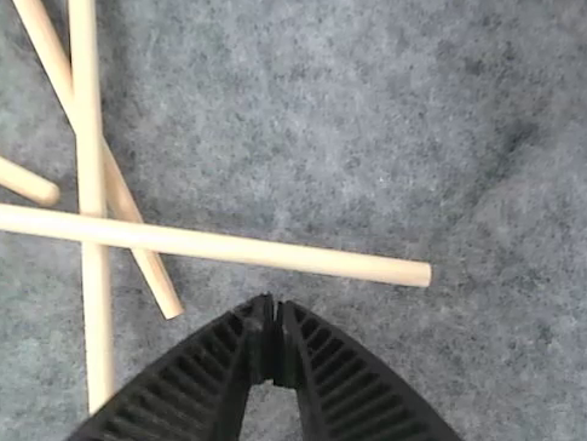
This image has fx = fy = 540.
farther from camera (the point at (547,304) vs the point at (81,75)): The point at (547,304)
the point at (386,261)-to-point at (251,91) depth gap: 2.4 centimetres
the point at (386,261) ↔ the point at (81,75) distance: 8.0 centimetres
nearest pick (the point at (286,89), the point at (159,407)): The point at (159,407)
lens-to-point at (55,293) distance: 13.3 centimetres
